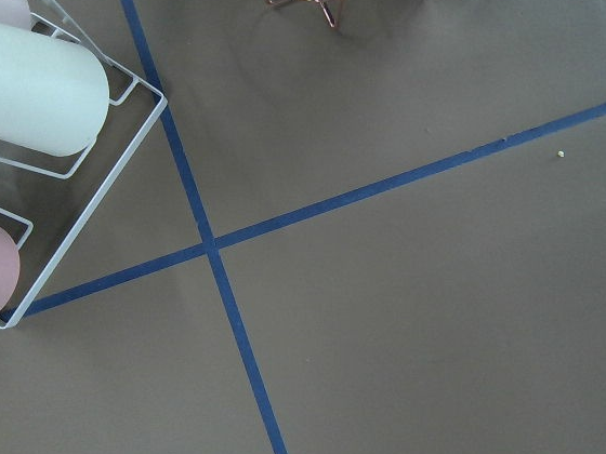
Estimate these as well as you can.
less depth (the spot at pixel (233,82) vs the spot at pixel (81,90)): The spot at pixel (81,90)
estimated 3D distance, the spot at pixel (160,122) to the spot at pixel (497,163): 0.291 metres
camera depth of the spot at pixel (160,122): 0.428 metres
